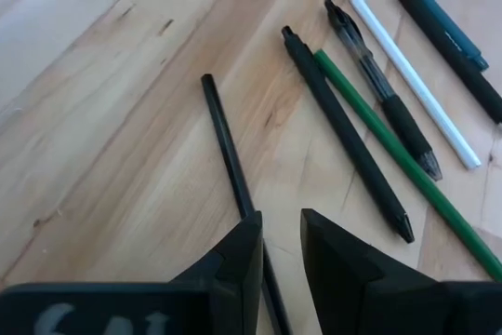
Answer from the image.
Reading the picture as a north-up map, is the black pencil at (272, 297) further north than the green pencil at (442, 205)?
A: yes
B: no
B
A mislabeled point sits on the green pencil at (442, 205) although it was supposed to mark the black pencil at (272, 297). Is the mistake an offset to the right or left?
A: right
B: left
A
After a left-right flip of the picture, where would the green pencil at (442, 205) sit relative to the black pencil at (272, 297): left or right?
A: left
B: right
A
